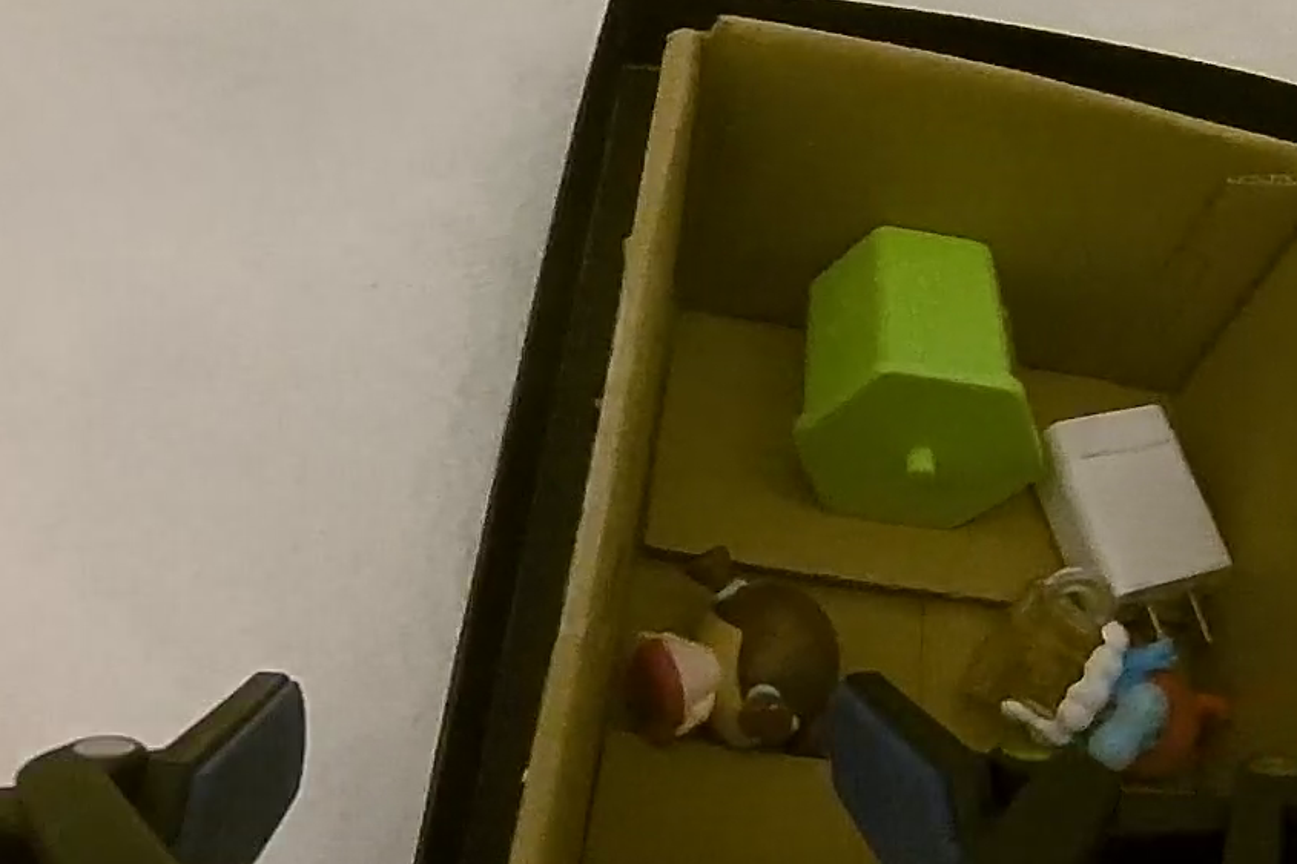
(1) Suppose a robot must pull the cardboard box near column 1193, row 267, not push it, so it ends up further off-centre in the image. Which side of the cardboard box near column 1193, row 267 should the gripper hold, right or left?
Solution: right
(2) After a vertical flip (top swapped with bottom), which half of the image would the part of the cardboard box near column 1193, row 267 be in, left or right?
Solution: right
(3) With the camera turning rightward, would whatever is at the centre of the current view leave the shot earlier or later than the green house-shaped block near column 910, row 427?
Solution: earlier
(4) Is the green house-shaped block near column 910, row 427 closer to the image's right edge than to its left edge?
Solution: yes
